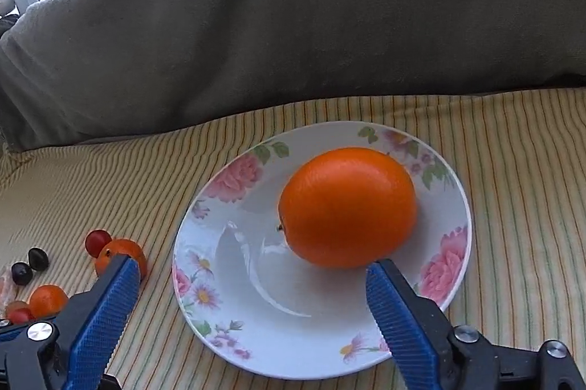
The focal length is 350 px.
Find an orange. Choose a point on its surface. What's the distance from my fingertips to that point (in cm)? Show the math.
Where the fingertips would meet: at (253, 265), depth ≈ 12.9 cm
Orange: at (347, 206), depth ≈ 16.4 cm
Forward = object depth − fingertip depth = 16.4 − 12.9 = 3.5 cm
Right of the fingertips ≈ 4.6 cm
Down from the fingertips ≈ -1.9 cm
Straight-line distance = √(forward² + right² + down²) = √(3.5² + 4.6² + (-1.9)²) = 6.1 cm
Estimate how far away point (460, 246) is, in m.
0.151
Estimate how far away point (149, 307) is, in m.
0.230
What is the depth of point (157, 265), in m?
0.257
